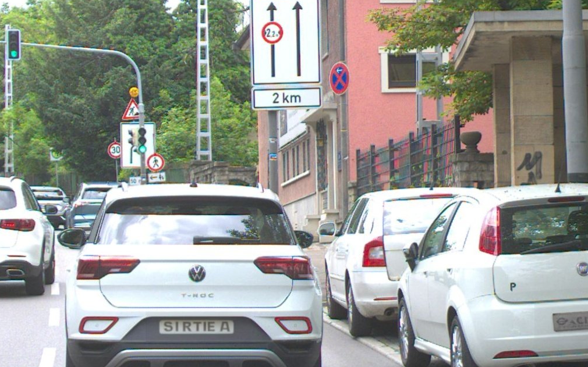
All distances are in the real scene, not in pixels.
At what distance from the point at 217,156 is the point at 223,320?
176 feet

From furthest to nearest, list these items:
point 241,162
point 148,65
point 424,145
1. point 148,65
2. point 241,162
3. point 424,145

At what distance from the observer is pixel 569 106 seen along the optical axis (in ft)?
81.8

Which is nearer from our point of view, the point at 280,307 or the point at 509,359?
the point at 280,307

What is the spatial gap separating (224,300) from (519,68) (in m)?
16.0

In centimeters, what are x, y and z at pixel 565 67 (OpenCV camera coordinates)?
(340, -145, 2503)

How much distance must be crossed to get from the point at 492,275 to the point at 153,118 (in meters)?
57.0

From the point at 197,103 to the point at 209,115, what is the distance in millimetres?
5577

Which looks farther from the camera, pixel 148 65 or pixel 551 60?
pixel 148 65

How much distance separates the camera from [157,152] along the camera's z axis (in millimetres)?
70387

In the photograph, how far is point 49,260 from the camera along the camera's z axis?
26.6 metres

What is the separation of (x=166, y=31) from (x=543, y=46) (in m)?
52.7

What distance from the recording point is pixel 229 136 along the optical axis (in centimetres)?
6621

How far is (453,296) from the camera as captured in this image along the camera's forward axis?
14.8 metres

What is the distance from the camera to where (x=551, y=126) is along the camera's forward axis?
25008mm

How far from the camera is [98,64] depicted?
253 ft

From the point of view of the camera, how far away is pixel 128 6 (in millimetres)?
77145

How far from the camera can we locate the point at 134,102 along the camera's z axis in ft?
248

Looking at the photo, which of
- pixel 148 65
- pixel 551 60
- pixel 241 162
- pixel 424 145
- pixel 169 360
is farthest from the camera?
pixel 148 65

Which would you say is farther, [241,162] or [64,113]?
[64,113]

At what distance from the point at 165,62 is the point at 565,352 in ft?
212

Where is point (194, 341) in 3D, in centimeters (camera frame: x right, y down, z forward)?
(-63, 98, 1254)

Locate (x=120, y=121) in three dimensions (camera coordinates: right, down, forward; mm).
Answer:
(-6536, -2345, 75453)
